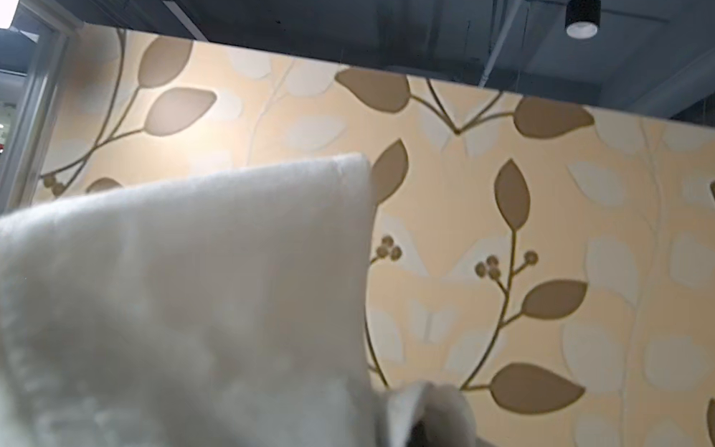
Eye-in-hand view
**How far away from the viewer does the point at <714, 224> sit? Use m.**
Approx. 0.610 m.

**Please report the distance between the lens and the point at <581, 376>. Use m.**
Approx. 0.599 m.

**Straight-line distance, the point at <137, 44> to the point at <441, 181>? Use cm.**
Approx. 46.0 cm.

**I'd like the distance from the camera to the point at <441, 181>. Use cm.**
Approx. 62.7 cm.

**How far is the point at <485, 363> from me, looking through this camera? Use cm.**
Approx. 60.4 cm.

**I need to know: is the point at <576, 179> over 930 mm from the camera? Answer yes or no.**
No.

